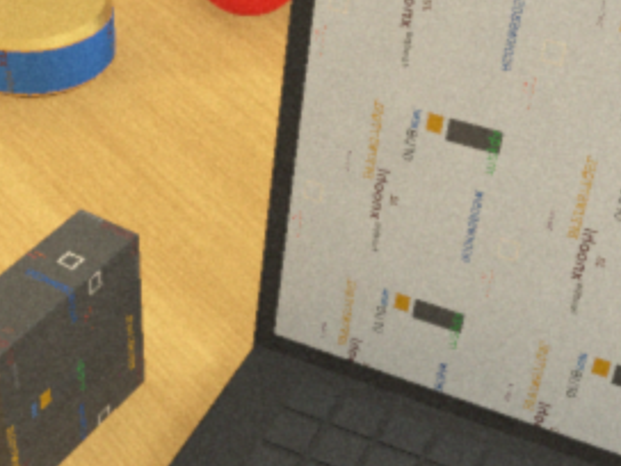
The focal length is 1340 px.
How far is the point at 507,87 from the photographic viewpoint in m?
0.44

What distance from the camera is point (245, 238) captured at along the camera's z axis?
0.60 m

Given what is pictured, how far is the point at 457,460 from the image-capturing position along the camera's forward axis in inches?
19.28

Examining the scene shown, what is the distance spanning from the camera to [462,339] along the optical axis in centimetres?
49.2

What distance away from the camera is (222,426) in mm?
497

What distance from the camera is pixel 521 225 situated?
46.2 cm

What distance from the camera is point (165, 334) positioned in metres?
0.55
